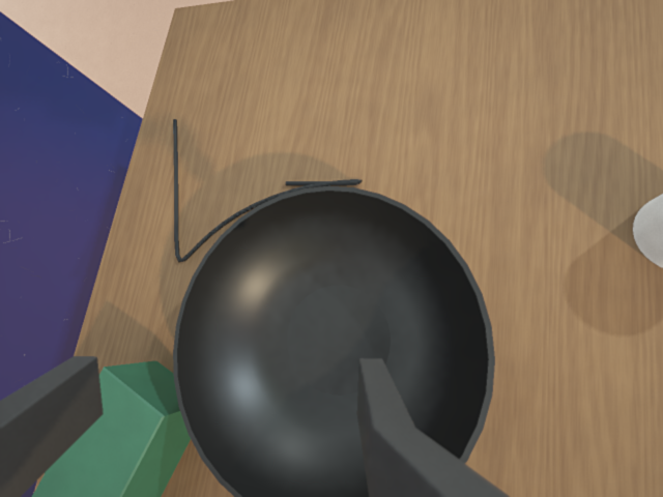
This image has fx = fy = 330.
Question: Where does the bowl seen at (310,333) sit, left or right, with respect to the gripper?
Answer: Right

Question: What is the remaining forward travel for the fingers to reach the bowl seen at (310,333)?
Answer: Approximately 142 millimetres

Question: Give the along-axis distance from the fingertip plane to the block seen at (124,439).
Answer: Approximately 103 millimetres

Question: gripper to the block seen at (124,439): go left or go right?
Answer: Left

